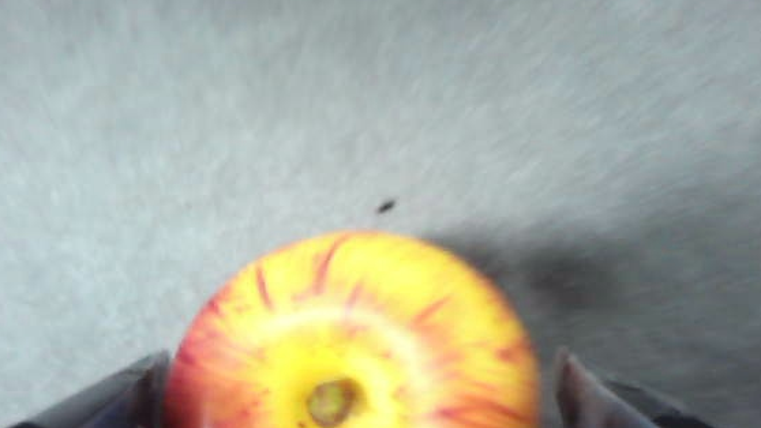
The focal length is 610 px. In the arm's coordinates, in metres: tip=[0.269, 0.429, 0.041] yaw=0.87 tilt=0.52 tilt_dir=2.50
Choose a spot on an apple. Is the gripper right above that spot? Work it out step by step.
Apple: at (348, 405)
Spot straight below the gripper: (366, 366)
Gap right in the image ≈ -0.002 m
Gap up in the image ≈ -0.004 m
Image right, in the arm's axes = (cos(yaw), sin(yaw)) = (cos(0.87), sin(0.87)) = (0.645, 0.764)
Image up, in the arm's axes = (-sin(yaw), cos(yaw)) = (-0.764, 0.645)
Move = gap right × image right + gap up × image up = -0.002 × (0.645, 0.764) + (-0.004) × (-0.764, 0.645) = (0.002, -0.004) m
Goal = tip + move = (0.269, 0.429) + (0.002, -0.004) = (0.271, 0.425) m
Distance to move = √(0.002² + (-0.004)²) = 0.004 m
Lined up (within 0.02 m)? 0.004 < 0.02, so yes
